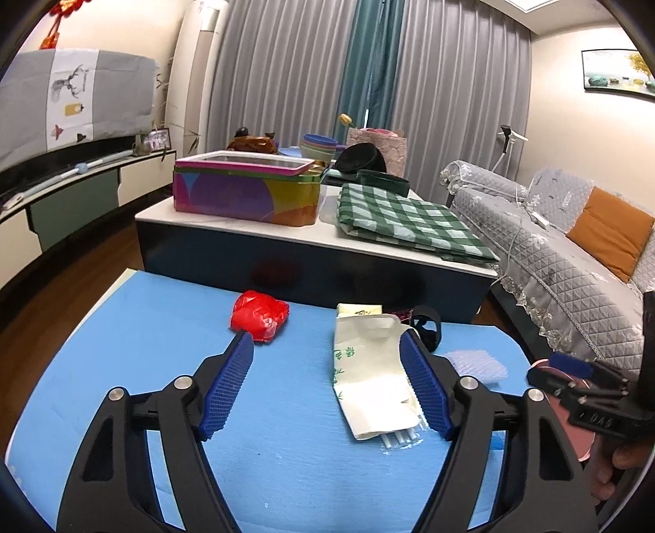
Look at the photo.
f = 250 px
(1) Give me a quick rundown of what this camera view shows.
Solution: A two-jaw black gripper with blue pads faces a blue-covered table holding a red plastic bundle and a pale bag, with a coffee table, sofa and curtains in a living room behind.
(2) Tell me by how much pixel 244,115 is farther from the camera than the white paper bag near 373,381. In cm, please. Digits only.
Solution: 153.9
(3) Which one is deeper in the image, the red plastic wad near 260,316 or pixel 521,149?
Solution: pixel 521,149
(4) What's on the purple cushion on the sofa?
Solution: The cushion is orange-brown, and nothing is on it.
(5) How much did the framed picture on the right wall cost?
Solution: Can't tell from a photo.
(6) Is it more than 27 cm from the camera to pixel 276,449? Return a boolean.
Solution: False
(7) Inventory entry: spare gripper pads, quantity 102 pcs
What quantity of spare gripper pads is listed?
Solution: 102 pcs
